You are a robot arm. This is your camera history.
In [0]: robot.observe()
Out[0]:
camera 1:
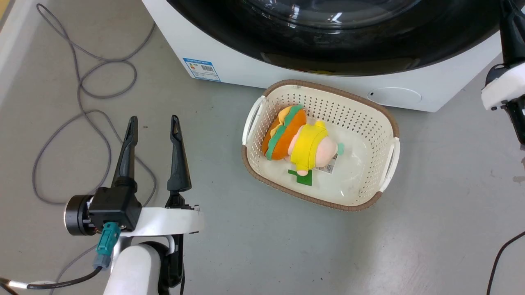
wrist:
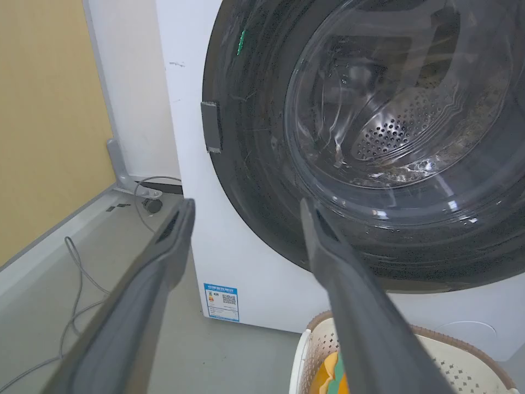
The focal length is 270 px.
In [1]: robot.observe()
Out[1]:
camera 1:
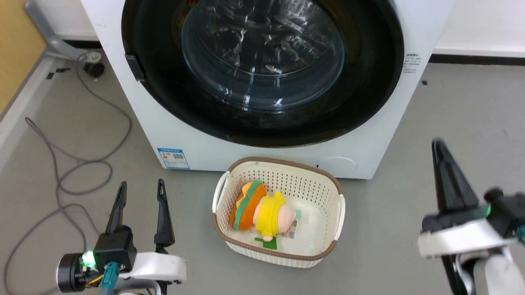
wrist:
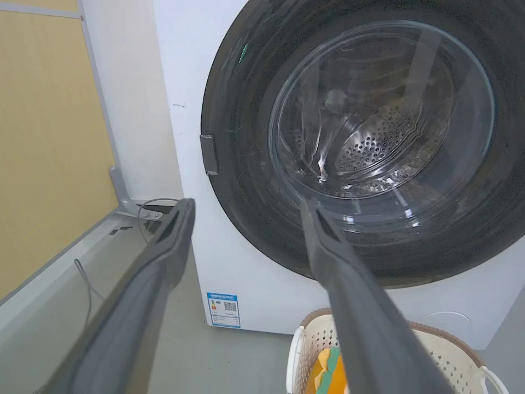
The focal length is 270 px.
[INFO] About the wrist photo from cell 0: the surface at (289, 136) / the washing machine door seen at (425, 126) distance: 0.186m.
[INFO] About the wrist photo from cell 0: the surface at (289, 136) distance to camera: 0.374m.
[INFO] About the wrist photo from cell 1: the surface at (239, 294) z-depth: 0.580m.
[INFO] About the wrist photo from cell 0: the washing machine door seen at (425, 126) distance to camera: 0.366m.
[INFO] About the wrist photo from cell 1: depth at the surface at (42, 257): 0.796m.
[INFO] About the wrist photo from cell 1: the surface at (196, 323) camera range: 0.701m.
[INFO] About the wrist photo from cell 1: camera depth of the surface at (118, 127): 1.016m.
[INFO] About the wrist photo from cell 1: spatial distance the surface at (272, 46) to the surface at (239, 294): 0.476m.
